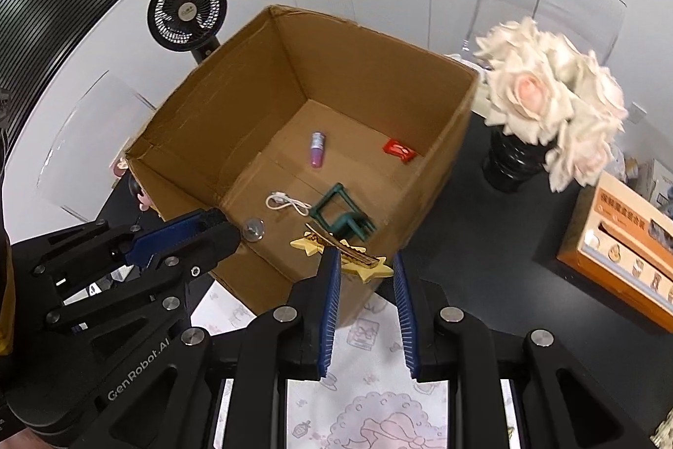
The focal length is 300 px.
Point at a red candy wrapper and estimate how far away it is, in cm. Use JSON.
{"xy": [394, 148], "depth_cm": 43.2}
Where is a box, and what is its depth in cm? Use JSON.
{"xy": [230, 137], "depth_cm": 41.5}
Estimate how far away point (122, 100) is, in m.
0.706
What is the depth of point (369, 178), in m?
0.434
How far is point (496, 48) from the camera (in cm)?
27.8
